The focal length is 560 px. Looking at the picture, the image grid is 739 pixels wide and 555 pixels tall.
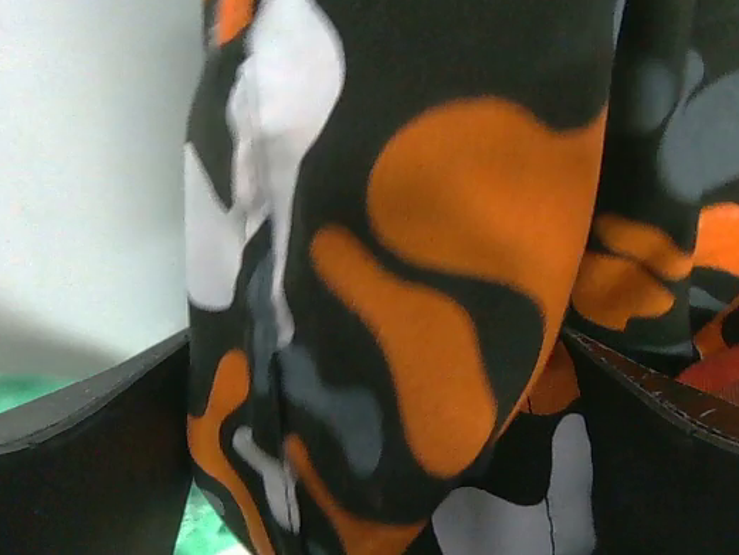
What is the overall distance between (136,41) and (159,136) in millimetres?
24

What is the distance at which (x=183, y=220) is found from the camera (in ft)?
0.515

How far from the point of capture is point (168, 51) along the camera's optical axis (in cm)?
14.1

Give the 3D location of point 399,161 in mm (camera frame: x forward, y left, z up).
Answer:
(78, -4, 16)

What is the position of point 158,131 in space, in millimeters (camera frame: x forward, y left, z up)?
(146, 56, 39)

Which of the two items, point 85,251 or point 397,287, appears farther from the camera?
point 85,251

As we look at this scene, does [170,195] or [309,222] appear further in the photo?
[170,195]

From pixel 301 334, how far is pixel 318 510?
0.032 meters

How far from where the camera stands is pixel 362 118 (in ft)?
0.251

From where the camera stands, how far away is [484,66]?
0.075m

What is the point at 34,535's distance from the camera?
2.86 inches

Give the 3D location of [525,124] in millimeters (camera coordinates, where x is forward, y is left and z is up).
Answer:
(78, -22, 22)

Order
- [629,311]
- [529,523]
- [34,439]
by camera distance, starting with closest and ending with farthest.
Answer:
[34,439]
[529,523]
[629,311]

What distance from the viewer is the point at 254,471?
99mm

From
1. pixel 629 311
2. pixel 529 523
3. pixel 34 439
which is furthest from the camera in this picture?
pixel 629 311

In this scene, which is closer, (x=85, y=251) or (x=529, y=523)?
(x=529, y=523)

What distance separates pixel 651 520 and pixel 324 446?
53 mm

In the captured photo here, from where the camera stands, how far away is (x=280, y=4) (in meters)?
0.075

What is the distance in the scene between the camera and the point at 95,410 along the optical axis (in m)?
0.088

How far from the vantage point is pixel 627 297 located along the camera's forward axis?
0.443 feet

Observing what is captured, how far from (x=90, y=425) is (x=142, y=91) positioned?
0.297 ft

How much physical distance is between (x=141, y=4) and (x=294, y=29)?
82mm

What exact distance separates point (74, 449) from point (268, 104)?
5.7cm
